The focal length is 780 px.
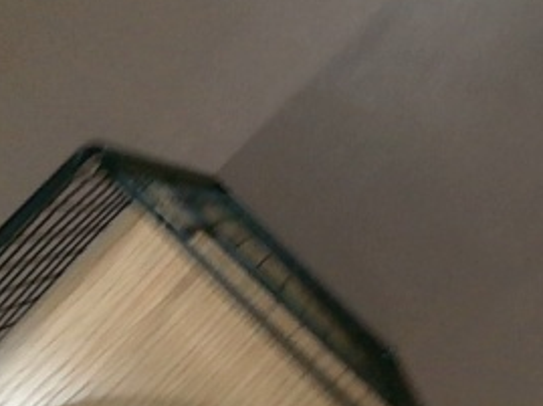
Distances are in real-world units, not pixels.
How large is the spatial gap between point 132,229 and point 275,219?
0.17m

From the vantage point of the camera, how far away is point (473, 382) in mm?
464

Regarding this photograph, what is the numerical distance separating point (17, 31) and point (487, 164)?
29.0 centimetres

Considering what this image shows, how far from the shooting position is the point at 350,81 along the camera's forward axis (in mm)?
465

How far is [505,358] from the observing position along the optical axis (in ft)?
1.52

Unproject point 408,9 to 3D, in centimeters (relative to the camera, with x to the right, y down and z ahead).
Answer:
(8.2, -11.5, 46.1)

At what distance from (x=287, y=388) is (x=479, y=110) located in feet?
0.76

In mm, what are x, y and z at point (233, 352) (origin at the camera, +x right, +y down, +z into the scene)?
(-14, 59, 310)

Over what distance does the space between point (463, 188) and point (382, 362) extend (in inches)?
4.49

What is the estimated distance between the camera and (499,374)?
18.21 inches

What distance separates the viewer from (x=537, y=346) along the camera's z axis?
1.510 feet

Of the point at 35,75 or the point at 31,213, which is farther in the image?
the point at 35,75

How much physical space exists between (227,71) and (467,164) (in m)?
0.15

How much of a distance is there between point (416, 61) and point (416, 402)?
20.6 centimetres

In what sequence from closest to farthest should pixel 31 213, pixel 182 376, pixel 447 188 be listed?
pixel 31 213 → pixel 182 376 → pixel 447 188

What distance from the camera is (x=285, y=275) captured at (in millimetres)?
462

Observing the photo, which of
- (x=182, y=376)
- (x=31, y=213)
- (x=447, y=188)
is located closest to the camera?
(x=31, y=213)

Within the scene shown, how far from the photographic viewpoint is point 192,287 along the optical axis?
31.0cm

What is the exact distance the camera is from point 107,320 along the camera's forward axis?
1.028 feet

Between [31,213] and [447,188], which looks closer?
[31,213]

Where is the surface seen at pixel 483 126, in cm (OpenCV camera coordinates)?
(12.8, -4.6, 45.9)

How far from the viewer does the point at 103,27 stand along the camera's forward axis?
0.47 meters
